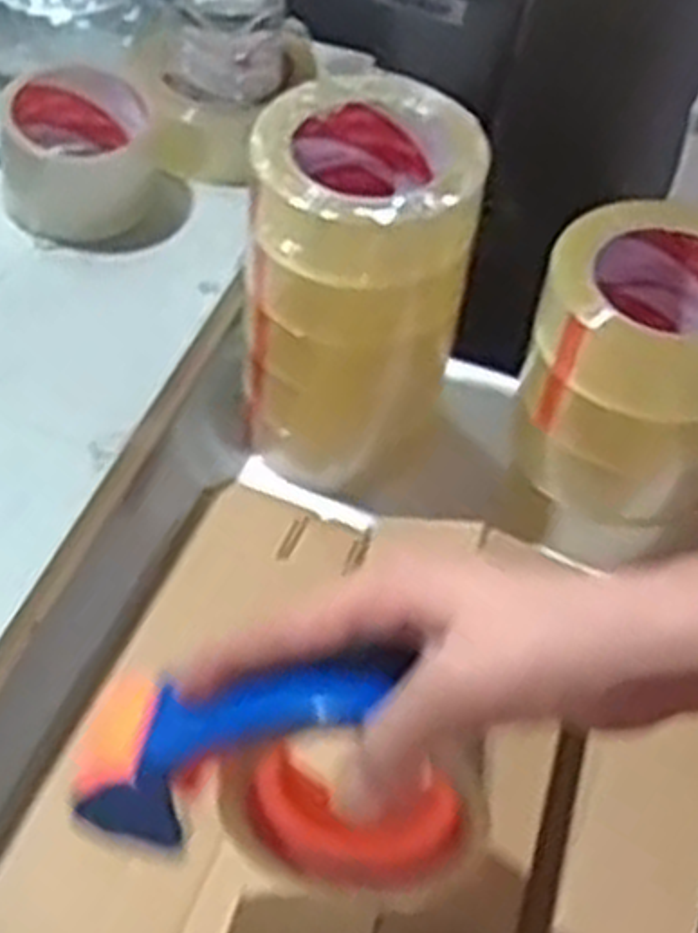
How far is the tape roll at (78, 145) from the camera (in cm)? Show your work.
Edge pixels: (78, 66), (78, 247)
Physical size ≈ 10.2 cm
Apparent size = 247 - 66 = 181 px
Focal length ≈ 1380 px
Depth = focal length × physical size / apparent size = 1380 × 10.2 / 181 = 77.8 cm
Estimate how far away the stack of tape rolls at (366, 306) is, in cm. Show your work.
Edge pixels: (372, 71), (361, 480)
Physical size ≈ 21.5 cm
Apparent size = √((372 - 361)² + (480 - 71)²) = 409 px
Depth = focal length × physical size / apparent size = 1380 × 21.5 / 409 = 72.5 cm
